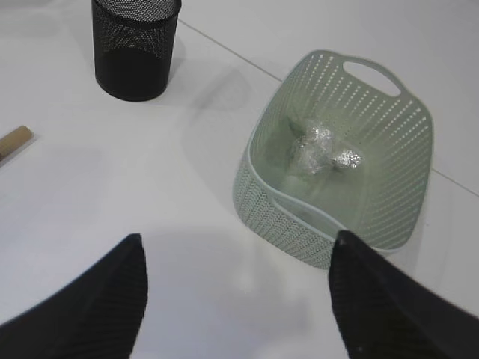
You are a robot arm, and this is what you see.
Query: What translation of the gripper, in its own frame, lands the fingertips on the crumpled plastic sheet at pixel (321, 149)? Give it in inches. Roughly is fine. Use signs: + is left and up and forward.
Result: -4, -3, +10
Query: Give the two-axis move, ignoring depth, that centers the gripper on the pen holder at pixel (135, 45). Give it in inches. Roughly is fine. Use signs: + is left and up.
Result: +4, +1
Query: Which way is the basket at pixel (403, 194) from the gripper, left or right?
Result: right
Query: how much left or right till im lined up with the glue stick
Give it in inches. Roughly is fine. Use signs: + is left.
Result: +8
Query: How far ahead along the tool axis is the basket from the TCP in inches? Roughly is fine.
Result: 8
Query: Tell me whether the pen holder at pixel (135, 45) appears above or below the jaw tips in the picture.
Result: above
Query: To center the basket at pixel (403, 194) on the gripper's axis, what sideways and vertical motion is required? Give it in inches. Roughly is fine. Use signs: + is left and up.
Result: -6, -4
